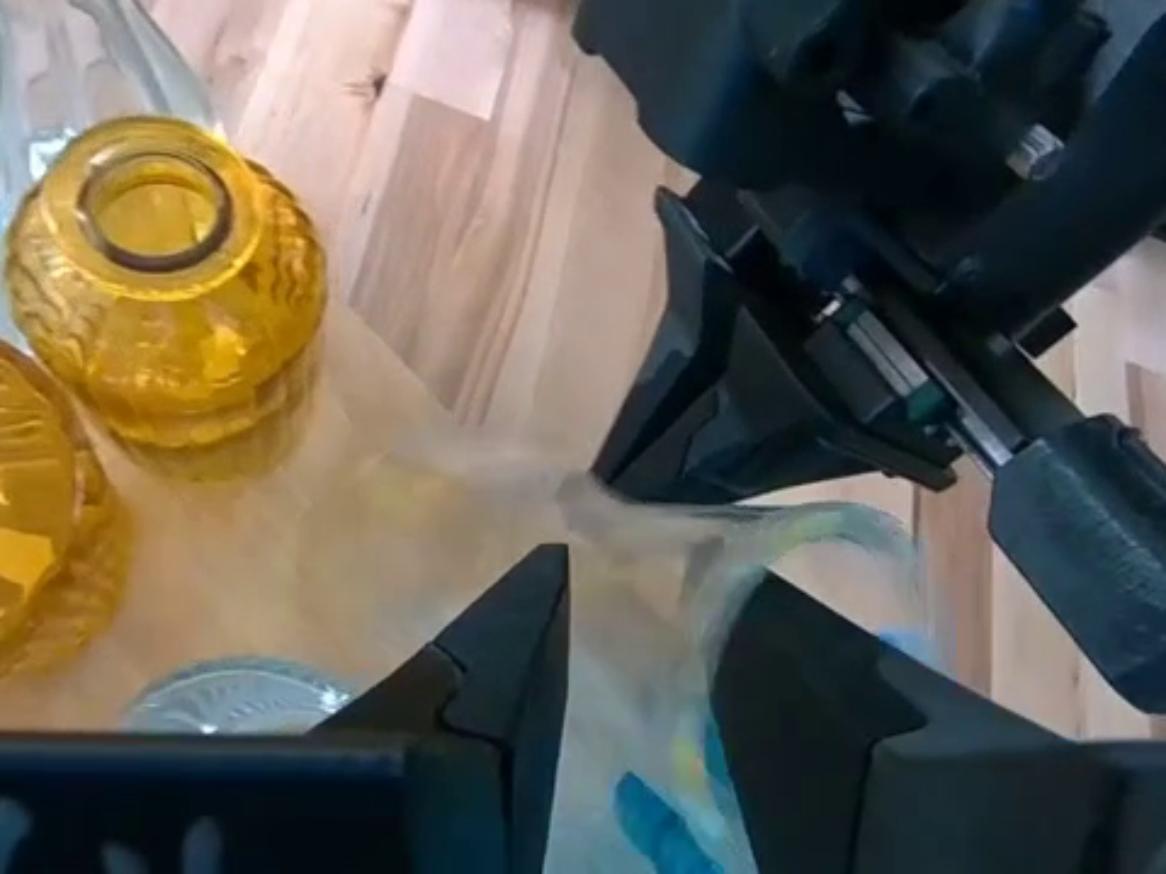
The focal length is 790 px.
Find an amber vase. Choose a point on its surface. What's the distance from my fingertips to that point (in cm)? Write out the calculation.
Where the fingertips would meet: pixel (646, 581), depth ≈ 11.0 cm
Amber vase: pixel (166, 256), depth ≈ 13.9 cm
Ahead = object depth - fingertip depth = 13.9 - 11.0 = 2.9 cm
Right of the fingertips ≈ -8.3 cm
Down from the fingertips ≈ -5.3 cm
Total distance = √(ahead² + right² + down²) = √(2.9² + (-8.3)² + (-5.3)²) = 10.3 cm
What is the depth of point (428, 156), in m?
0.321
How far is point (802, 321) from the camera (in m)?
0.153
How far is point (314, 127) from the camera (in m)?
0.308
